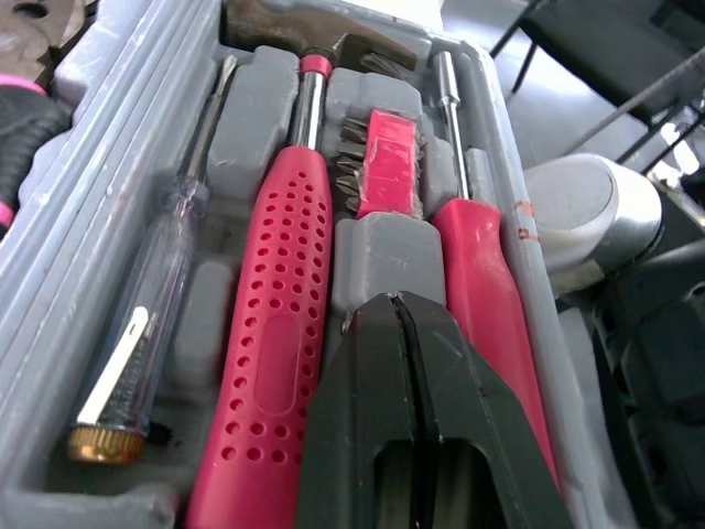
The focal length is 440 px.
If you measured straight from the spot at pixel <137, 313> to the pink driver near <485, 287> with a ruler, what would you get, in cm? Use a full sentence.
The pink driver near <485, 287> lies at a distance from the spot at pixel <137, 313> of about 8.4 cm.

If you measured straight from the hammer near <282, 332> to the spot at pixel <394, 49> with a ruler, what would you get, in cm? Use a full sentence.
The spot at pixel <394, 49> lies at a distance from the hammer near <282, 332> of about 13.2 cm.

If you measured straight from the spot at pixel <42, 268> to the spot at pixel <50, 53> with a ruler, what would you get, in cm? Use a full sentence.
The spot at pixel <50, 53> lies at a distance from the spot at pixel <42, 268> of about 7.3 cm.

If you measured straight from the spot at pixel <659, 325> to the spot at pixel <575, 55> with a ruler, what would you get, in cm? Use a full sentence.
The spot at pixel <575, 55> lies at a distance from the spot at pixel <659, 325> of about 83.1 cm.

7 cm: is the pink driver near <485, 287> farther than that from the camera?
yes

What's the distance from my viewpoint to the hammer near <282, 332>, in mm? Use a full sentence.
From the viewpoint of this photo, the hammer near <282, 332> is 94 mm away.

